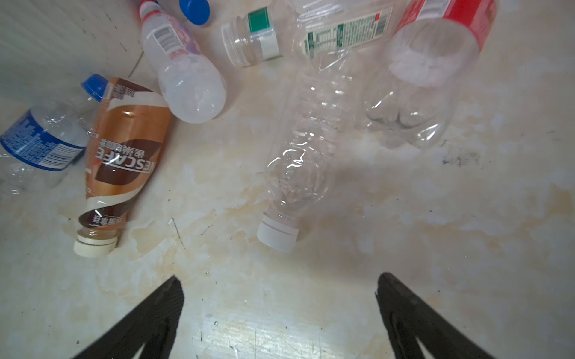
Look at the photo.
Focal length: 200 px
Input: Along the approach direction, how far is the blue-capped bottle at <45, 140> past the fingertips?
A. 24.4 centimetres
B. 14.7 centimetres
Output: B
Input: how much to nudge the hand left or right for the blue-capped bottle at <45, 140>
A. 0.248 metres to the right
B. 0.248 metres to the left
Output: B
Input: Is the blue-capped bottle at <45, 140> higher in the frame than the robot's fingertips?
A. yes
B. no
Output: A
